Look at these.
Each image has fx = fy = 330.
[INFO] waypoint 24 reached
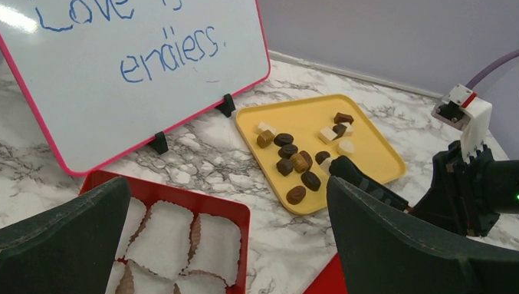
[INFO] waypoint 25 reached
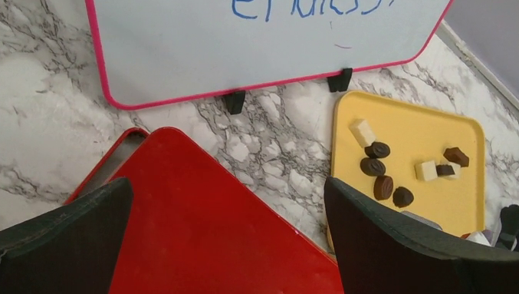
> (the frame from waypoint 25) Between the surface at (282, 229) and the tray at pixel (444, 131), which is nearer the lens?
surface at (282, 229)
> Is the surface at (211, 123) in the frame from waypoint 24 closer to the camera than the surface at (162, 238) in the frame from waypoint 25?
no
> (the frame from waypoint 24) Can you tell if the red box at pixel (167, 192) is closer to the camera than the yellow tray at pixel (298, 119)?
yes
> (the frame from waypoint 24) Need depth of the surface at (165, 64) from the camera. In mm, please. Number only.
476
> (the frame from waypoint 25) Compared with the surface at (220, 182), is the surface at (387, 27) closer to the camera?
no
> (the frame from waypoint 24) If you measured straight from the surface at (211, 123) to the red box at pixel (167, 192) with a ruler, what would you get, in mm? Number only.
188
